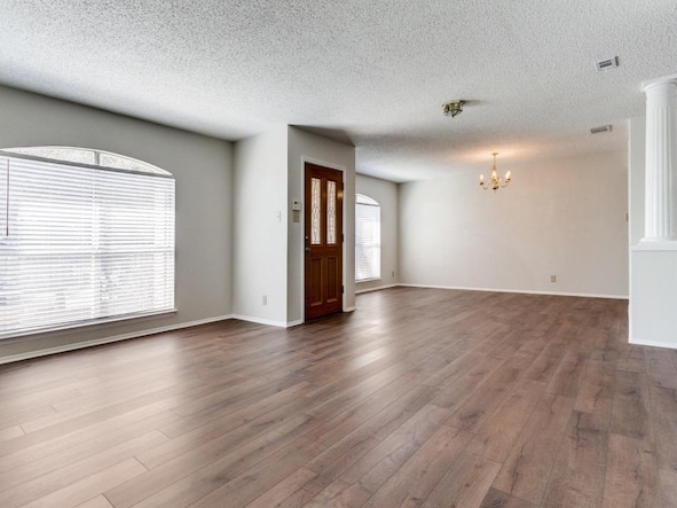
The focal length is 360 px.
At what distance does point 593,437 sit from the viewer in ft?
6.34

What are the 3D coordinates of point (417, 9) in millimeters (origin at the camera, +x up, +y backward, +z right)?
(1636, -2433, 531)

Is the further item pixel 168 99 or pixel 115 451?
pixel 168 99

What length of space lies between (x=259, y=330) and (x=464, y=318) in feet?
9.40

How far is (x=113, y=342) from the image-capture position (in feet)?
13.2

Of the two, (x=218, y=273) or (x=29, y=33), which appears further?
(x=218, y=273)

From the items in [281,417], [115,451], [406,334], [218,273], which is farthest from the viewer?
[218,273]

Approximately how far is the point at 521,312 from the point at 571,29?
391cm

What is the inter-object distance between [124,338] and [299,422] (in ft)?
9.94

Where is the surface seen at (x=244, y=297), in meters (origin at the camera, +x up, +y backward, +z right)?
(-0.64, -5.26, -1.38)

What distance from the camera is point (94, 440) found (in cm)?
195

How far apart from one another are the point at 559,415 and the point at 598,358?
1.51 meters

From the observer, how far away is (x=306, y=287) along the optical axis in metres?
5.05

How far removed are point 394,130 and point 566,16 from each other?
105 inches

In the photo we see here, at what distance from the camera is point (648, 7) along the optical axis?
2433 mm

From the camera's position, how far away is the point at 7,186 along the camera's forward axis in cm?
338

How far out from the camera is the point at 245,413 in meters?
2.26

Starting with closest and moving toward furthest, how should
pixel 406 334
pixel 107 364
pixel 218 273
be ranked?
pixel 107 364
pixel 406 334
pixel 218 273

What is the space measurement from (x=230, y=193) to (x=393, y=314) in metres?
3.07

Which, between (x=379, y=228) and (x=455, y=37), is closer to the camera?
(x=455, y=37)

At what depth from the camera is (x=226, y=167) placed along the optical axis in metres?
5.36

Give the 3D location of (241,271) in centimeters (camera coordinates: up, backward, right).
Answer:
(-26, -530, -144)

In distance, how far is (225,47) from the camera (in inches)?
113
